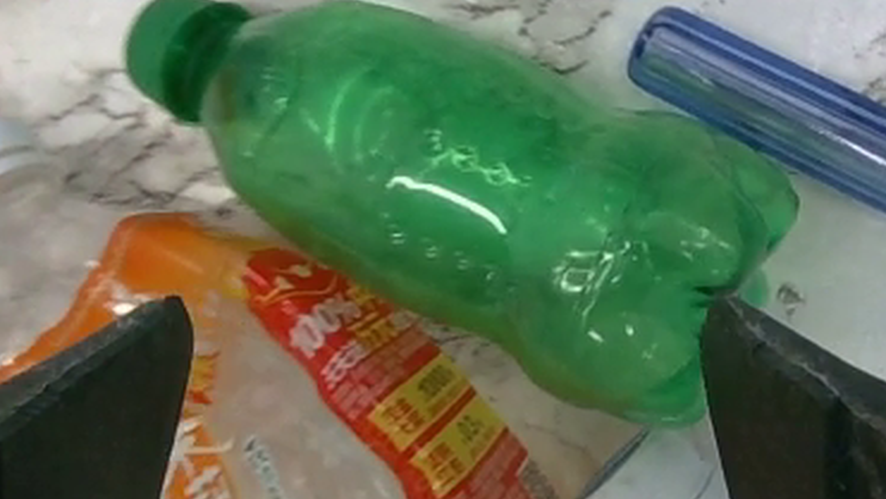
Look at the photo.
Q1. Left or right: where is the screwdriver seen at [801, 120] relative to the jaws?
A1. right

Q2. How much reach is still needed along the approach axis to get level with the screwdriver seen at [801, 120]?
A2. 5.9 cm

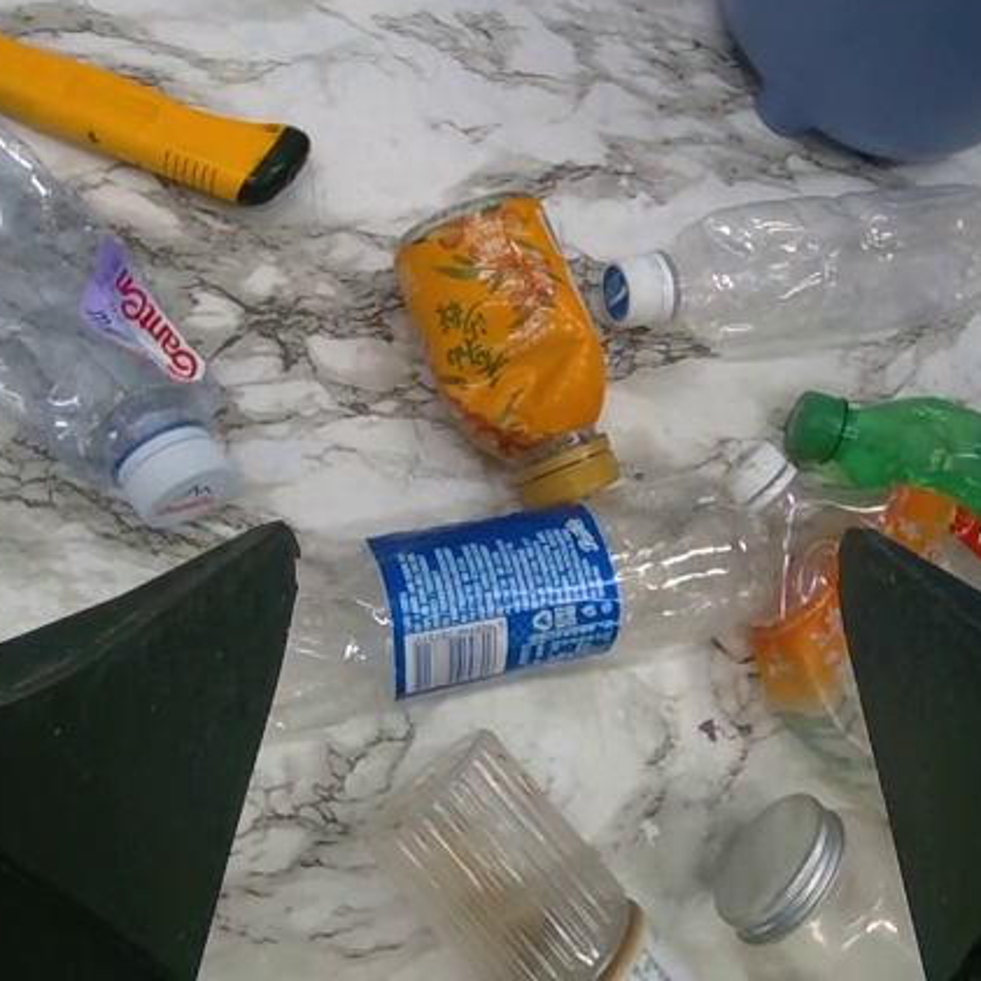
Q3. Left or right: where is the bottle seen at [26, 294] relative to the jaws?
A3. left

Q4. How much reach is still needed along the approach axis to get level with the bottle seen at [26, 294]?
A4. 13.9 cm

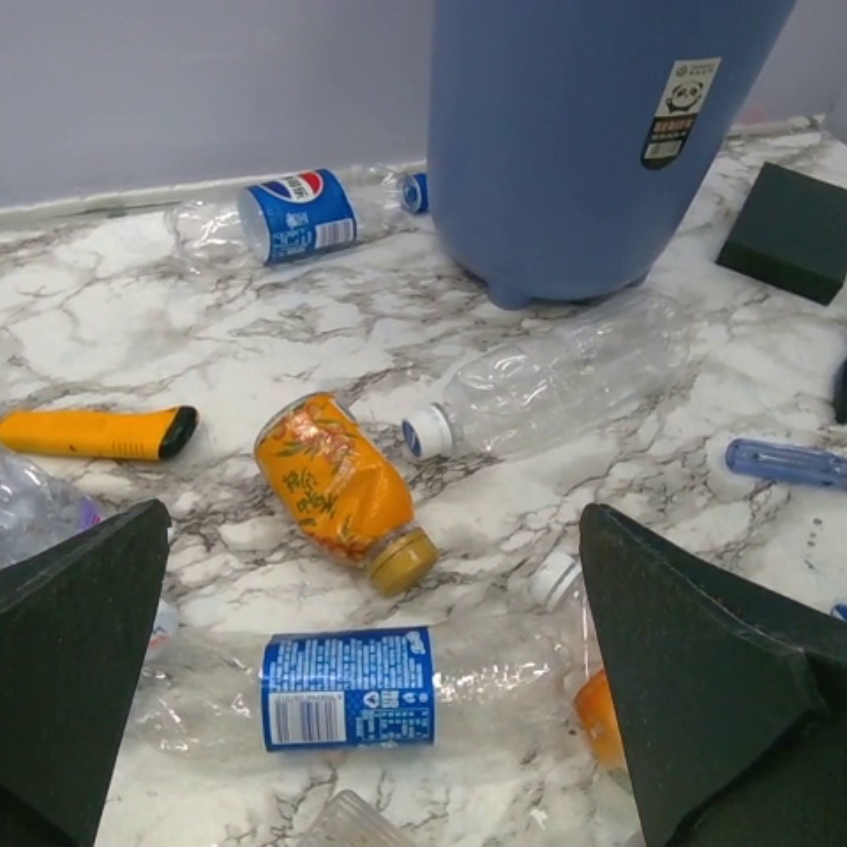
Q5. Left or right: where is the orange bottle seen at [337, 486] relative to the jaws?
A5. left

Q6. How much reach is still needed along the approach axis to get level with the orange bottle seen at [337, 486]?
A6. 13.9 cm

